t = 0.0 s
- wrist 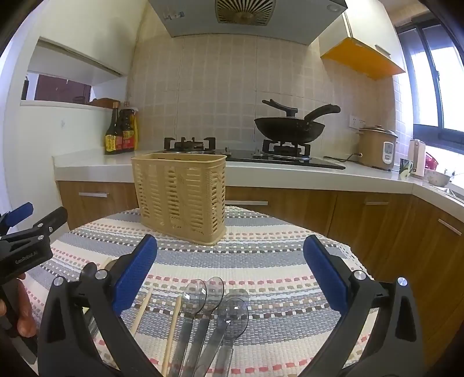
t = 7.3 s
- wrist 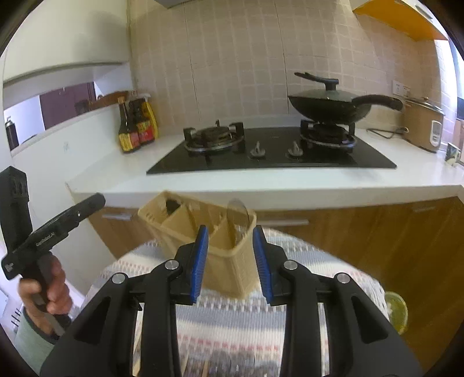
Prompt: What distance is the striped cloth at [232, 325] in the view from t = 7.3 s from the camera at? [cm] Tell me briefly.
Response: Looks like 22.0 cm.

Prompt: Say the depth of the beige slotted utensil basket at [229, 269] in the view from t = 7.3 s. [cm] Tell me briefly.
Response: Somewhere near 20.4 cm.

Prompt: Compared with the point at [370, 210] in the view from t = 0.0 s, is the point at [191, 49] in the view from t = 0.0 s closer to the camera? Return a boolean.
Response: False

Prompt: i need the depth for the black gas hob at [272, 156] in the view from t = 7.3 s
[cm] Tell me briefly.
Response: 45.6 cm or so.

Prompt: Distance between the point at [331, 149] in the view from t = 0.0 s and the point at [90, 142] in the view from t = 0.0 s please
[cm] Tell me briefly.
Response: About 137.9 cm, straight-line.

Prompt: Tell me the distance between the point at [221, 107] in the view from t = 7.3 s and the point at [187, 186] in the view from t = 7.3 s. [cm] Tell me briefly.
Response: 59.6 cm or so.

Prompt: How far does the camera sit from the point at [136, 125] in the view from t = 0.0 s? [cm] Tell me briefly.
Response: Estimated at 94.6 cm.

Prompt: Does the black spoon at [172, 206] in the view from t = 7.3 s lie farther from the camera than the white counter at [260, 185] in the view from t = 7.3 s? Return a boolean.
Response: False

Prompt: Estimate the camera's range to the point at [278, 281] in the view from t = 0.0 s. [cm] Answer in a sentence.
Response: It's 21.7 cm away.

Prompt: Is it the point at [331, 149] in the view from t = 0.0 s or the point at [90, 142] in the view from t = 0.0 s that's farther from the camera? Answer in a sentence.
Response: The point at [331, 149] in the view from t = 0.0 s lies farther out.

